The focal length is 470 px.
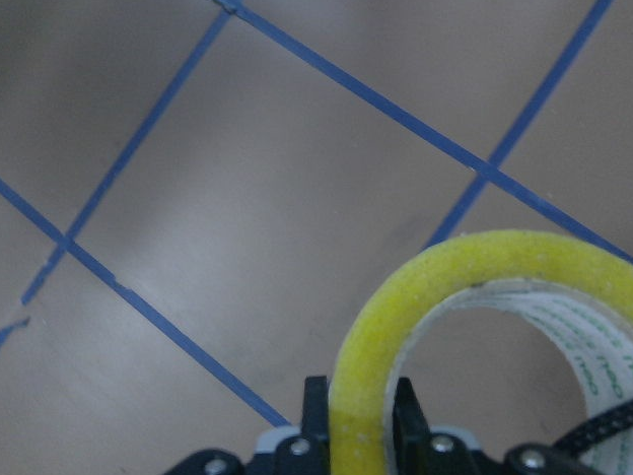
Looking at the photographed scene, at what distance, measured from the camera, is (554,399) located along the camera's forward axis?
1.049ft

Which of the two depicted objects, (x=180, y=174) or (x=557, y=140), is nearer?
(x=557, y=140)

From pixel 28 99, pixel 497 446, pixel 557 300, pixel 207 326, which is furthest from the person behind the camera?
pixel 28 99

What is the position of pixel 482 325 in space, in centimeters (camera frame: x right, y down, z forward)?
(11.7, 6.2, 33.2)

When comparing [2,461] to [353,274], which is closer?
[353,274]

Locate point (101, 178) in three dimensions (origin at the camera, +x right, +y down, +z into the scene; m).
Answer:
(-0.178, -0.049, 0.393)

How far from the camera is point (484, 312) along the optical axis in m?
0.333

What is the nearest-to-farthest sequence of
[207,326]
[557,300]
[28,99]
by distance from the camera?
[557,300] → [207,326] → [28,99]

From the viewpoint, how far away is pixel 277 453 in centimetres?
11.2

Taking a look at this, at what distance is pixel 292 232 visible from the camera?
0.361 meters

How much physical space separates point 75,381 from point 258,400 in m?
0.152

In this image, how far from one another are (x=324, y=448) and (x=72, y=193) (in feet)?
1.174

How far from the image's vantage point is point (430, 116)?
35.2cm

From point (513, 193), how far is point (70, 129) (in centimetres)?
36.2

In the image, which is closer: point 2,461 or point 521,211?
point 521,211

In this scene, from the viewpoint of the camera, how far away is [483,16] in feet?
1.154

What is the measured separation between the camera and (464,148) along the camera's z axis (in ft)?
1.134

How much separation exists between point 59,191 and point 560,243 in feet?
1.287

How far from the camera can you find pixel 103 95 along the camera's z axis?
400 millimetres

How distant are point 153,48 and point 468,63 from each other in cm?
25.5

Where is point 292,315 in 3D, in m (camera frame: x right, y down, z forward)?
(-0.018, 0.059, 0.355)

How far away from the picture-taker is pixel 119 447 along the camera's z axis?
1.204 ft

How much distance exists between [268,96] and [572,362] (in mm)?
289
